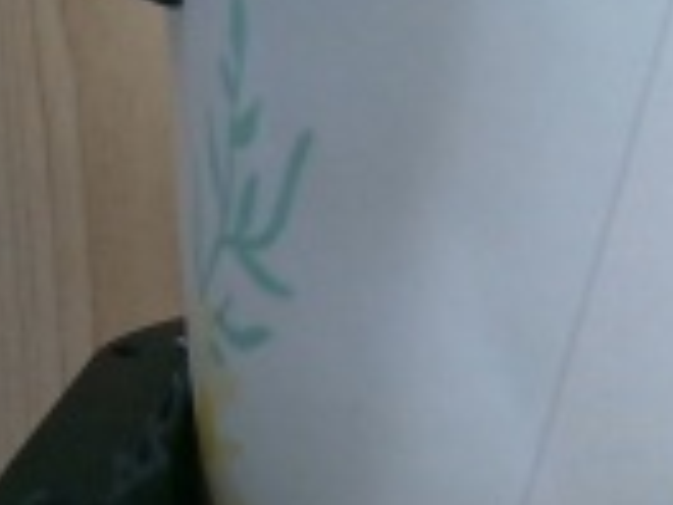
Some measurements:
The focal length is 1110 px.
Q1. distance the surface at [94, 104] and the surface at [262, 119]
Roughly is fine.
A1. ~138 mm

Q2. Give me the range from the camera to the surface at [425, 329]. Roughly is fine.
A2. ~60 mm

Q3. Of the two, the surface at [99, 446] and the surface at [94, 104], which is closest to the camera?
A3. the surface at [99, 446]

Q4. From this vantage point, how far off is the surface at [211, 247]? Roughly is fine.
A4. ~68 mm

Q5. is the camera less than 100 mm away from the surface at [262, 119]
Return a boolean.
A5. true

Q6. Estimate the camera's range to the surface at [201, 124]. Roughly is fine.
A6. ~67 mm

Q7. How far is the surface at [99, 446] away from the surface at [425, 329]? Roughly is fine.
A7. ~28 mm

Q8. Depth to the surface at [425, 405], please. Roughly is fine.
A8. ~61 mm

